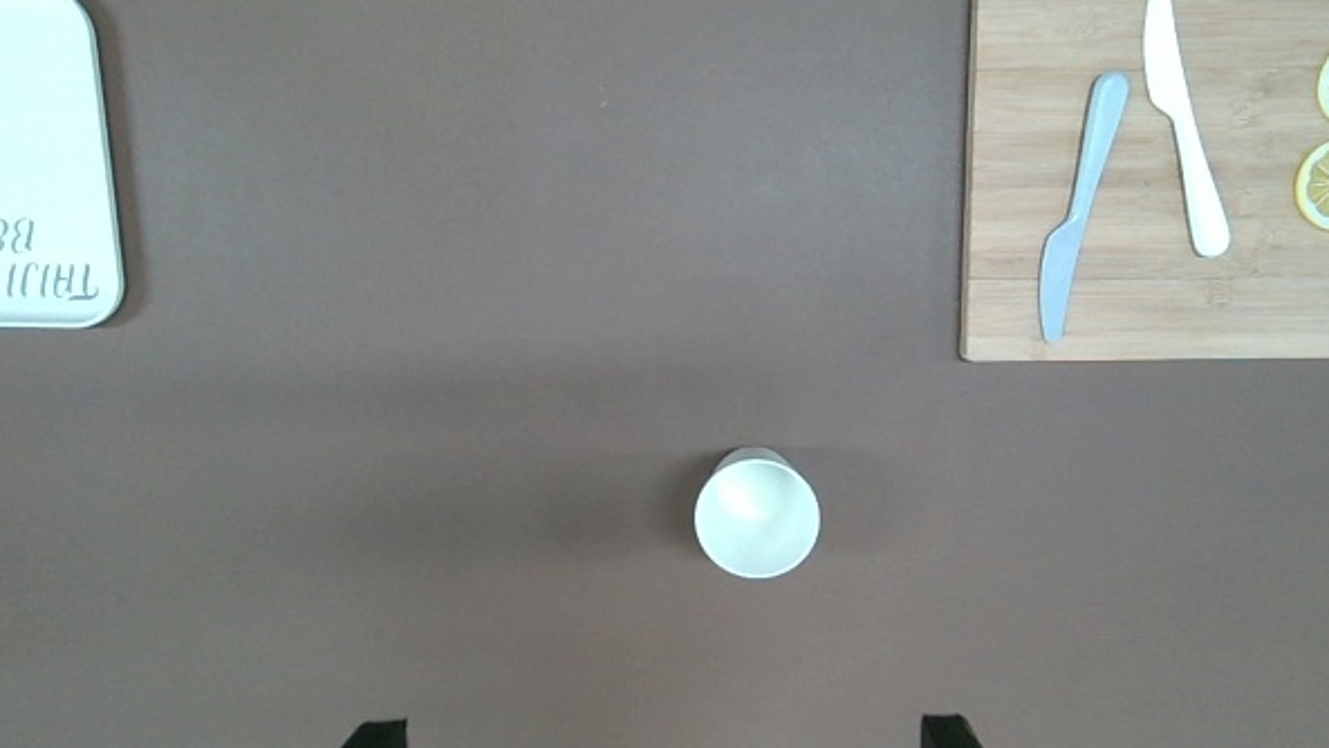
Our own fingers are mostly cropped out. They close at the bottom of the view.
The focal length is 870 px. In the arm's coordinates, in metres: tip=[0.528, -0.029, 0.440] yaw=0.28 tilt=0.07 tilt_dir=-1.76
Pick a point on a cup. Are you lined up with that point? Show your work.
Cup: at (758, 513)
Where the gripper would land: (719, 389)
Error right in the picture ≈ 0.025 m
Error up in the picture ≈ -0.075 m
Picture right, in the arm's axes = (cos(yaw), sin(yaw)) = (cos(0.28), sin(0.28)) = (0.961, 0.276)
Picture up, in the arm's axes = (-sin(yaw), cos(yaw)) = (-0.276, 0.961)
Move = error right × picture right + error up × picture up = 0.025 × (0.961, 0.276) + (-0.075) × (-0.276, 0.961) = (0.045, -0.065) m
New position = tip + move = (0.528, -0.029) + (0.045, -0.065) = (0.573, -0.094) m
Distance to move = √(0.045² + (-0.065)²) = 0.079 m
Lined up (within 0.02 m)? 0.079 ≥ 0.02, so no
